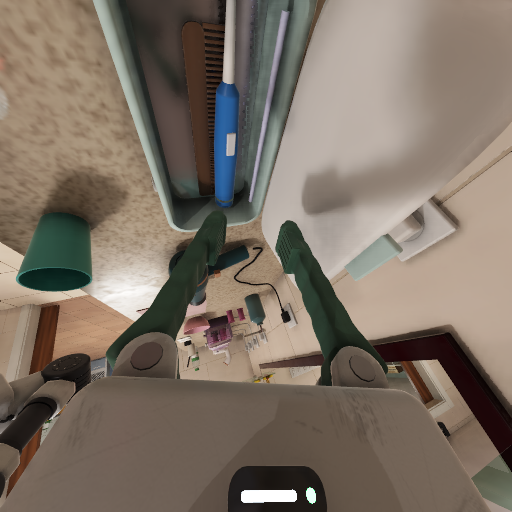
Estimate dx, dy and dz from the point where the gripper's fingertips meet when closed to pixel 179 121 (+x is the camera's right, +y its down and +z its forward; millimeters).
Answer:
(-77, -121, 30)

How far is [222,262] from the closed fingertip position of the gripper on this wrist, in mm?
288

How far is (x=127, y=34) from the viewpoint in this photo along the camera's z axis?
14.4 cm

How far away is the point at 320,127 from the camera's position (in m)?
0.144

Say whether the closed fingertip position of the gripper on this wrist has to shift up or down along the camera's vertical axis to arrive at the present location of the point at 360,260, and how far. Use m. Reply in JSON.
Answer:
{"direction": "down", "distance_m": 0.024}

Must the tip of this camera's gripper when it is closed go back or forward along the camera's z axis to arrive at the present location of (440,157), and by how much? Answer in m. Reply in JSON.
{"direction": "back", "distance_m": 0.083}

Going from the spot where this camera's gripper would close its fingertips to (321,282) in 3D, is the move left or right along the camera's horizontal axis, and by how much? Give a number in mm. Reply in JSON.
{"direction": "right", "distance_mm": 42}

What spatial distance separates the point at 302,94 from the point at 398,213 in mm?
114

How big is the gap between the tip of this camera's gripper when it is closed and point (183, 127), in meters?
0.145

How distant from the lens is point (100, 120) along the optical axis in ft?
0.646

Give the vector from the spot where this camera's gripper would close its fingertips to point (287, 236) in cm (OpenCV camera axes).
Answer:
(2.8, 0.5, -2.0)

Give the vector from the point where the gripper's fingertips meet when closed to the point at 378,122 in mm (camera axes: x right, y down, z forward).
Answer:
(72, -55, -65)

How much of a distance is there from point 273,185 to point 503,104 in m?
0.169

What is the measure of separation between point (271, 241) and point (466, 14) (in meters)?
0.221

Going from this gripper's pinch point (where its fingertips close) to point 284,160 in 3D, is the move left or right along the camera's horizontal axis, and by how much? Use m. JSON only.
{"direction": "right", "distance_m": 0.031}

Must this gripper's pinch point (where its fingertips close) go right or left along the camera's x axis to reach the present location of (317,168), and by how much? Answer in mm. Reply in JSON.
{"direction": "right", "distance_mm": 53}

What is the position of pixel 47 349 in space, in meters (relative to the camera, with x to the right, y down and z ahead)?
(-1.899, 0.852, 1.781)

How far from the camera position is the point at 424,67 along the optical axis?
8.7cm

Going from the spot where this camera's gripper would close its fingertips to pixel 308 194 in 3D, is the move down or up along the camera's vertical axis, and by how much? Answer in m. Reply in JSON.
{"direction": "up", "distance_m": 0.036}

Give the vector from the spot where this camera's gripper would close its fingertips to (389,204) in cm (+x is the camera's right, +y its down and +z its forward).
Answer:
(8.5, -1.1, -5.6)
